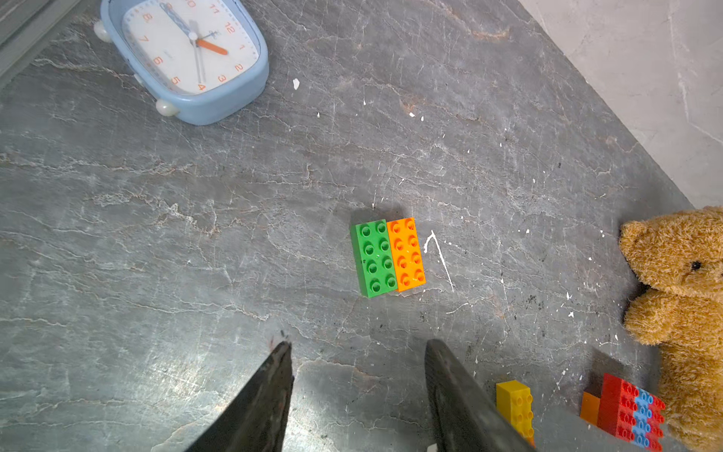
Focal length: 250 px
- The gripper should point straight at the yellow lego brick at pixel 513,393. How far must it move in each in-plane direction? (Unit: centimetres) Number only. Use signs: + is right and down.
= [+16.8, +20.0]
- Compared with the jaws, is the orange brick at pixel 403,228 on the left or the right?
= right
- would 20 cm of forward travel leave the gripper short of the green brick at pixel 370,236
Reply YES or NO.
= NO
- pointing line of jaws within 2.5 cm of the green brick at pixel 370,236
Reply YES or NO.
= NO
- From where this photo was taken, how far away is the yellow lego brick at pixel 513,393? (Unit: centimetres) Number only.
= 27.8
- Please estimate how far the orange brick at pixel 403,228 lies ahead of the gripper tips along its pointing axis. (Unit: centimetres) Number only.
= 15.5
